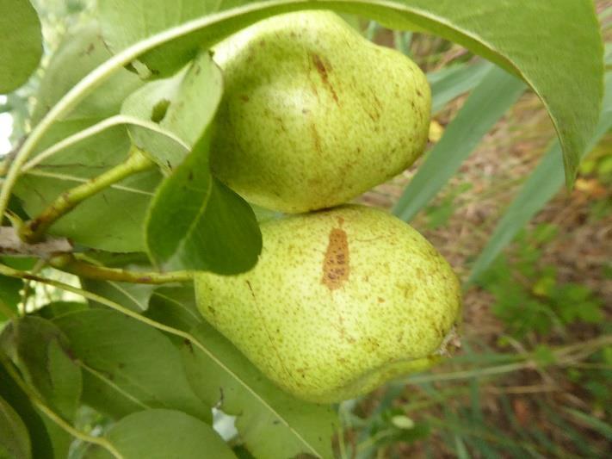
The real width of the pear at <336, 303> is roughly 0.051 m.
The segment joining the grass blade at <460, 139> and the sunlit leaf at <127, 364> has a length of 0.155 m.
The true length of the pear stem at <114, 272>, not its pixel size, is 0.042 m.
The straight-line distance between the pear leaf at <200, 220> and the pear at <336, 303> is 0.057 m.
